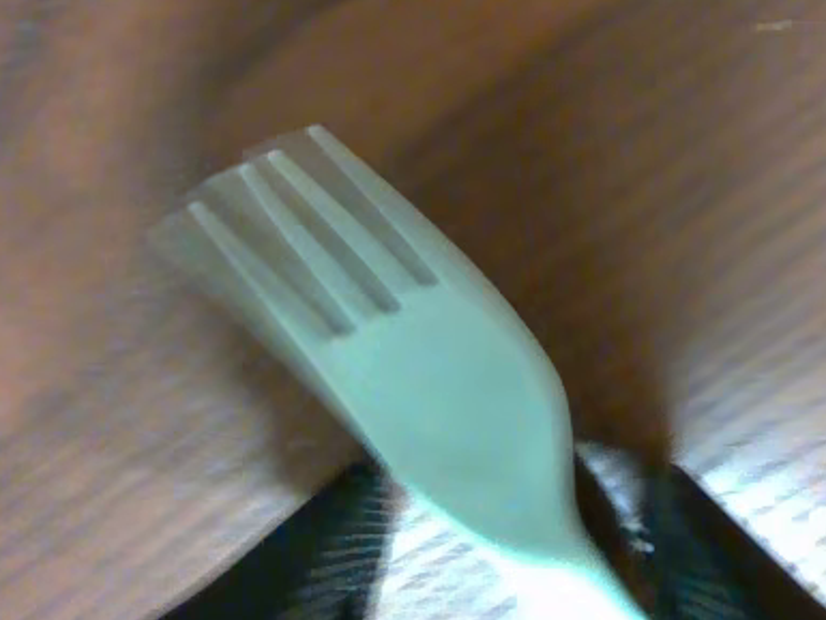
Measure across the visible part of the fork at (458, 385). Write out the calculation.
Actual size ≈ 2.7 cm
Opposite edges: (381, 462), (523, 322)
Apparent size = √((523 - 381)² + (462 - 322)²) = 199 px
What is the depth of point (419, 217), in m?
0.08
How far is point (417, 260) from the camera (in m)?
0.09
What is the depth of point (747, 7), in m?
0.08
